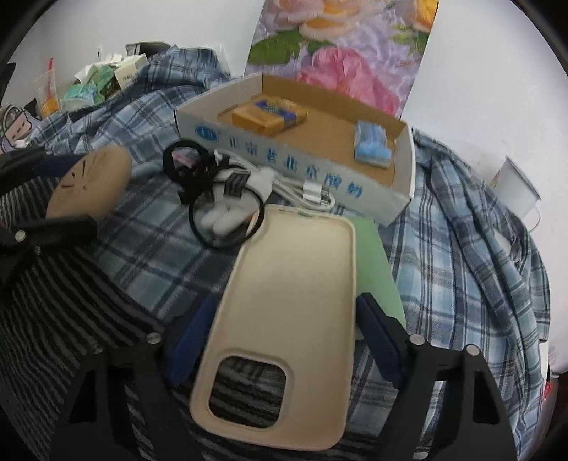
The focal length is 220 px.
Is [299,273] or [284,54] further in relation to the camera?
[284,54]

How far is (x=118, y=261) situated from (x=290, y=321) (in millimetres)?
126

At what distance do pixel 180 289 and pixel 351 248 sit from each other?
0.113 m

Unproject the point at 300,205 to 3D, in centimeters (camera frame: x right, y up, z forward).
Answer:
(1.4, 2.5, 17.0)

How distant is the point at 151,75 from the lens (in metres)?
0.265

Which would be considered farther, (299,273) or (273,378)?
(299,273)

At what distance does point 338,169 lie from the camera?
15.5cm

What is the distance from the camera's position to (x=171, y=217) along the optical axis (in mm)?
154

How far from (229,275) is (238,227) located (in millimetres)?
33

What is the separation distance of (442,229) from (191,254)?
0.239 metres

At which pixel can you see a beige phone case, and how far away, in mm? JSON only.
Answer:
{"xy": [284, 319], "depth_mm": 112}

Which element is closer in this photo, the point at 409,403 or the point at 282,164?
the point at 409,403

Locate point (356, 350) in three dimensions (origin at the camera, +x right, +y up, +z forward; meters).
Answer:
(0.045, -0.068, 0.114)

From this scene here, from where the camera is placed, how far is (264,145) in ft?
0.552

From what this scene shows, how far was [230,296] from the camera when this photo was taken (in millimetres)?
117

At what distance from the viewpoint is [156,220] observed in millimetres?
150

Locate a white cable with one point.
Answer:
[302, 188]

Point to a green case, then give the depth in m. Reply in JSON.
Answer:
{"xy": [378, 280], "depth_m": 0.132}

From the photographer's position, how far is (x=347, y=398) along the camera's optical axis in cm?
8.1

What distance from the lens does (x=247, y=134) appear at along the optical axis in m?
0.166
